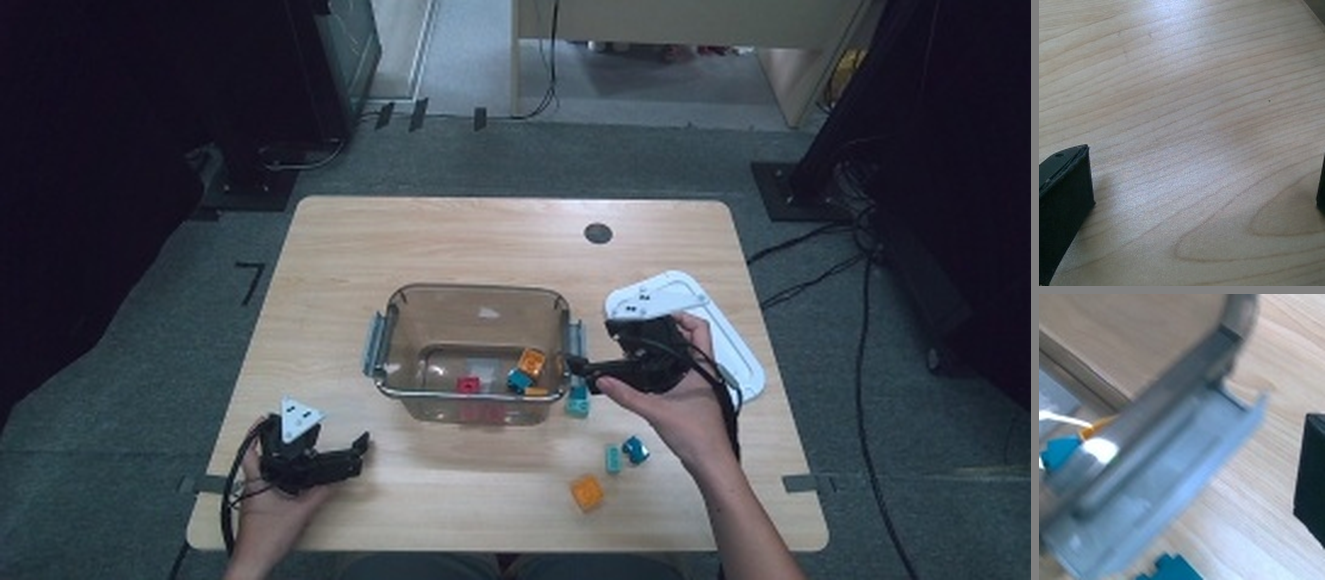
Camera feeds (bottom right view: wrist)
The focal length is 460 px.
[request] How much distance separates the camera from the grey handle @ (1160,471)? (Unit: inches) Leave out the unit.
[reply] 6.4
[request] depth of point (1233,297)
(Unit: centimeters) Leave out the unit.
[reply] 17.0
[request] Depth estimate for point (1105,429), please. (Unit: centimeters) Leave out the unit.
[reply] 14.1
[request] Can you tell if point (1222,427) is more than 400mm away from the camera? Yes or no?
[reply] no
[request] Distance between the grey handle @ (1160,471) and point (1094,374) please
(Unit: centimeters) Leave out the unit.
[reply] 16.0
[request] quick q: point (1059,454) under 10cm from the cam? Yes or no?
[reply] no
